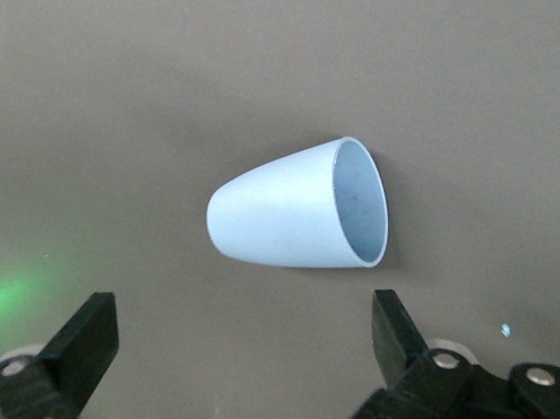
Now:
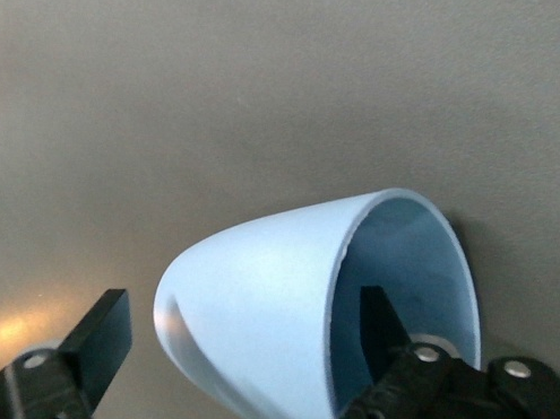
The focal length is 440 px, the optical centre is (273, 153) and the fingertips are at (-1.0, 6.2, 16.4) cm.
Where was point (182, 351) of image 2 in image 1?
[239, 250]
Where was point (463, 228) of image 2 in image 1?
[377, 159]
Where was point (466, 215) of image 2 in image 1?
[379, 151]
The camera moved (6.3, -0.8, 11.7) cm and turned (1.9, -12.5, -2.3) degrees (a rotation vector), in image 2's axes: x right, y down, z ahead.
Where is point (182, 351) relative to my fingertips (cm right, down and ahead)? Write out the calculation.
Match in image 1: (239, 250)
Lens distortion: small
Without the rotation = (239, 250) rotated by (-1.9, 12.5, 2.3) degrees = (331, 267)
Shift in x = 331 − 182 = 149 px
Pixels from centre = 331 − 273 = 58 px
Depth = (focal length × move right − pixels from centre × move ahead) ÷ shift = (440 × 6.3 − 58 × 11.7) ÷ 149 = (2772 − 678.6) ÷ 149 = 2093.4 ÷ 149 = 14.0 cm
Right of the camera = (x − centre x) × depth ÷ focal length = (182 − 273) × 14.0 ÷ 440 = -2.9 cm
Down from the camera = (y − centre y) × depth ÷ focal length = (351 − 153) × 14.0 ÷ 440 = 6.3 cm
Offset = (right, down, depth) − fingertips = (-2.9, 6.3, 14.0) − (-1.0, 6.2, 16.4) = (-1.9, 0.1, -2.4) cm
Between the fingers? yes
